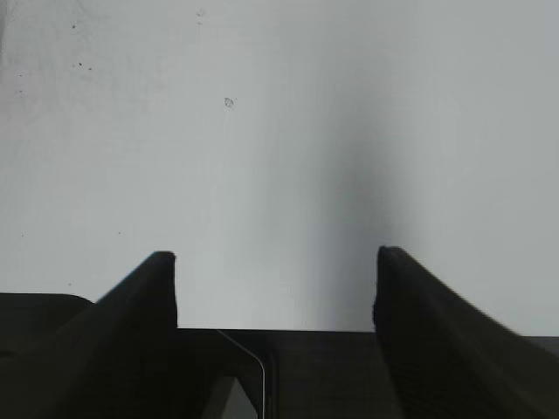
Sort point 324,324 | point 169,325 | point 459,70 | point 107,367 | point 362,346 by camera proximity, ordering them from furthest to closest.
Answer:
point 362,346 → point 459,70 → point 324,324 → point 169,325 → point 107,367

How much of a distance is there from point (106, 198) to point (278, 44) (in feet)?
0.631

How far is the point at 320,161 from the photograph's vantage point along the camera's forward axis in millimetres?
351

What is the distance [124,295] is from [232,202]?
0.256 metres

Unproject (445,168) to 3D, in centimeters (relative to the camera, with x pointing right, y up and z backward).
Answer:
(13.3, 2.1, -34.8)

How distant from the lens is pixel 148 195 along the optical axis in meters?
0.349

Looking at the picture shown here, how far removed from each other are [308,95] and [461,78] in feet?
0.418

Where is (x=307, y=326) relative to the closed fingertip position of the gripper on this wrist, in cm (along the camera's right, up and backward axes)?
(2.2, -7.7, -21.3)

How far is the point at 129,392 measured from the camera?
86 millimetres

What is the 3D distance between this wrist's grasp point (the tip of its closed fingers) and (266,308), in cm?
22.5

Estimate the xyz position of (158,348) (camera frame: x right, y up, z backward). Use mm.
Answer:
(-30, -38, -104)

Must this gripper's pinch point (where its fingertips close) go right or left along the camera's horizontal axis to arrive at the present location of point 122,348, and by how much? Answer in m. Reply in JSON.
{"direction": "left", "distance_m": 0.029}

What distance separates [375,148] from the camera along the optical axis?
352 mm

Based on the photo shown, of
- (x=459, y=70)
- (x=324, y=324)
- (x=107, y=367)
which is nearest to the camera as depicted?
(x=107, y=367)

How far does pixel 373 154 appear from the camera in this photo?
35.1 centimetres

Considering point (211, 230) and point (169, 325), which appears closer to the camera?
point (169, 325)

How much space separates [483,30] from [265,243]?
0.256 m

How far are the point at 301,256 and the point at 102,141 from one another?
7.45 inches

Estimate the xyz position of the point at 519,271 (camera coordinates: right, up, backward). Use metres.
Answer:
(0.185, -0.061, -0.336)

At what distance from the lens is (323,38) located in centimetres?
36.7

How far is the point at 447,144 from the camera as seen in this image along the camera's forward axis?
35.1 centimetres

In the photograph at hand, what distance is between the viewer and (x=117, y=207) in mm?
348

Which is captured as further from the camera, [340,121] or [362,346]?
[362,346]

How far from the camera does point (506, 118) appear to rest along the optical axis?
35.3 centimetres

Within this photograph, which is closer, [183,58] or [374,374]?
[183,58]

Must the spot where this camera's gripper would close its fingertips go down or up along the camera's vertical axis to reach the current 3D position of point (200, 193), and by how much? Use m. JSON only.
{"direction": "up", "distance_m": 0.026}

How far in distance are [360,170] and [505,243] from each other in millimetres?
126
